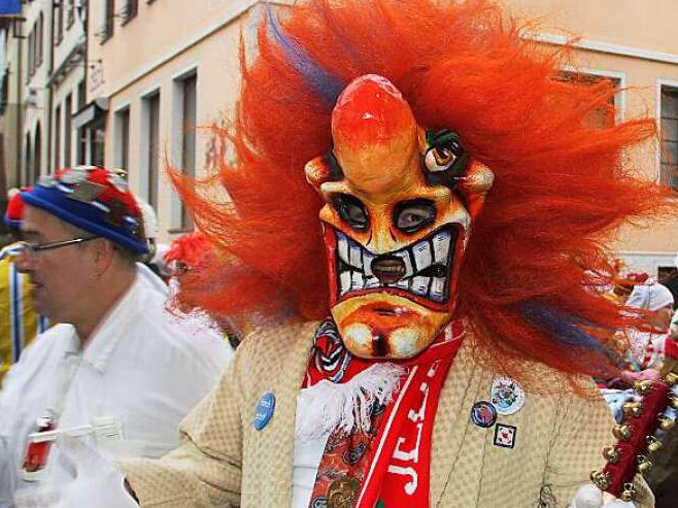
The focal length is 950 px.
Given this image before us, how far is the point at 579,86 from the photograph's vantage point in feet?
6.43

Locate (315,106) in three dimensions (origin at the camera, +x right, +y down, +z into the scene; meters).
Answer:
(-0.05, -0.30, 1.94)

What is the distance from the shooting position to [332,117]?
1802mm

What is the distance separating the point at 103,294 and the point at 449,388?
3.36 ft

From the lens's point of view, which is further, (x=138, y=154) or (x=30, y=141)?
(x=30, y=141)

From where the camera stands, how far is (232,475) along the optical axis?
1.90 m

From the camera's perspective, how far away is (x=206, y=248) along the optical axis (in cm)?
238

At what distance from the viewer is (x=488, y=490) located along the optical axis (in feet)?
5.42

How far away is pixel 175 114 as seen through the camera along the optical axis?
13.2 meters

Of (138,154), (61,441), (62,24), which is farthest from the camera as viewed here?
(62,24)

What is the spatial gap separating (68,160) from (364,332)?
2007 centimetres

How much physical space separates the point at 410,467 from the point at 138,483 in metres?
0.49

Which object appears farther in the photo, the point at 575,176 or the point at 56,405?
the point at 56,405

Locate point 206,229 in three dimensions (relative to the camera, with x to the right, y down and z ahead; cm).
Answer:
(-29, -5, 211)

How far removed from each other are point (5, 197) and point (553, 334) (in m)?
25.0

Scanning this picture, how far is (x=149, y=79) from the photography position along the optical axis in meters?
14.1

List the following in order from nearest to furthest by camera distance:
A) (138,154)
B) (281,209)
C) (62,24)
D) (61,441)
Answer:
(61,441), (281,209), (138,154), (62,24)

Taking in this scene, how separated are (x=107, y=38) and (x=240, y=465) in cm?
1553

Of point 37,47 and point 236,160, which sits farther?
point 37,47

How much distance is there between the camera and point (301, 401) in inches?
69.9

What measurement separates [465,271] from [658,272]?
9946 millimetres

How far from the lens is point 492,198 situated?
6.17 feet

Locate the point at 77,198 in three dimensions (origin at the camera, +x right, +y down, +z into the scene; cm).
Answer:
(-64, -14, 237)
